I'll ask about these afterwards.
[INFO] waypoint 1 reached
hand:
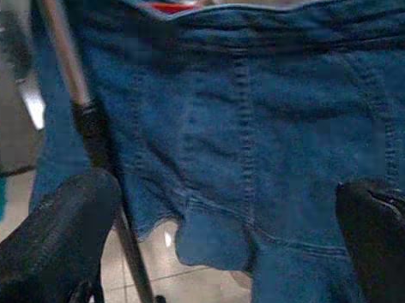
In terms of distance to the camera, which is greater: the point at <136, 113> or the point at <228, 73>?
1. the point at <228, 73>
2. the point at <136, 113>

2.

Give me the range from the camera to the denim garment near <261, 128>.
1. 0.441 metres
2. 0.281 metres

2.

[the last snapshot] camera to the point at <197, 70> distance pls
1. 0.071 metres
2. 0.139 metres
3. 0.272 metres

3.

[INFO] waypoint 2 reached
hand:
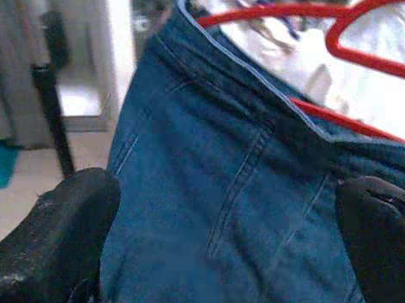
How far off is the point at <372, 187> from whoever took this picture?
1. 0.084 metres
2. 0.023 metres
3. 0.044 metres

1.

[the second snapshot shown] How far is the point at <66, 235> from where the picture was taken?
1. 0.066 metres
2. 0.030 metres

1.

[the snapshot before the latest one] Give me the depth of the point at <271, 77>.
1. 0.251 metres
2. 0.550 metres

1.

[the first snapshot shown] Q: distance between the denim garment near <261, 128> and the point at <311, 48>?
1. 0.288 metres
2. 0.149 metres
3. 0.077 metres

3.

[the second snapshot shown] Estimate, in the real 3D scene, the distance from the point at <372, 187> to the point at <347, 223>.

0.015 metres

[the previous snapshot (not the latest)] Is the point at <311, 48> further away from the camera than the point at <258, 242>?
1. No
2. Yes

1.

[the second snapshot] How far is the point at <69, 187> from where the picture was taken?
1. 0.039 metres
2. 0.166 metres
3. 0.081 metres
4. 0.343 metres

3.

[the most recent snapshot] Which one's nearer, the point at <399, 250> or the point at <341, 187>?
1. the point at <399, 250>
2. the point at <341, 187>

1.

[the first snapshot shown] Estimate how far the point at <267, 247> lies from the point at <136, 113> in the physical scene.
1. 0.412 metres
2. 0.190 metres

2.

